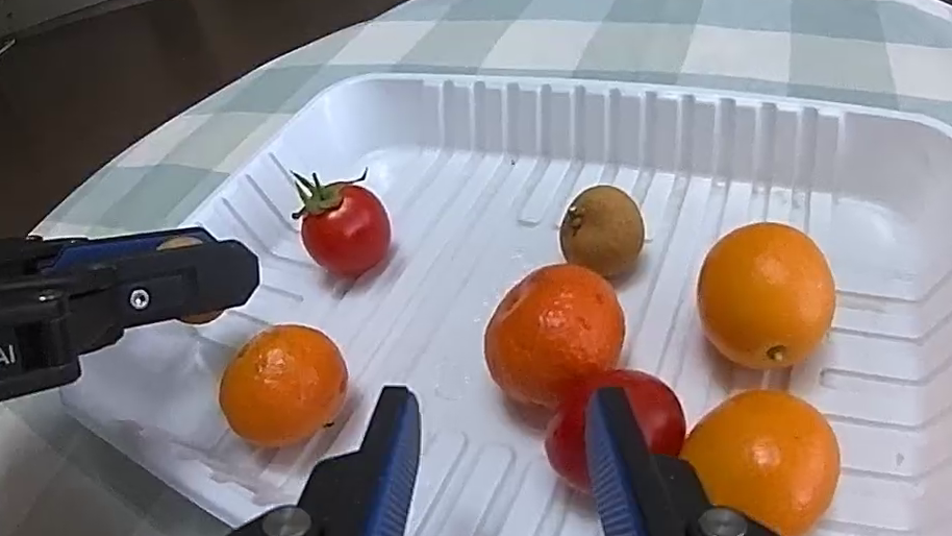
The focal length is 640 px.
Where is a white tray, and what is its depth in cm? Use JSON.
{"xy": [477, 166], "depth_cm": 26.5}
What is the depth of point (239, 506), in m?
0.127
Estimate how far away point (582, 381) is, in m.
0.149
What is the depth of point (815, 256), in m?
0.148
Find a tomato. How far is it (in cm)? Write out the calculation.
Location: (344, 227)
Endpoints: (341, 183), (344, 276)
Apparent size = sqrt((344 - 341)^2 + (276 - 183)^2) = 93 px
True size: about 3.2 cm
Depth = focal length * true size / apparent size = 640 * 3.2 / 93 = 22.0 cm
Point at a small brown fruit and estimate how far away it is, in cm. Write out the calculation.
Location: (604, 222)
Endpoints: (566, 214), (642, 245)
Apparent size = sqrt((642 - 566)^2 + (245 - 214)^2) = 82 px
True size: about 2.5 cm
Depth = focal length * true size / apparent size = 640 * 2.5 / 82 = 19.5 cm
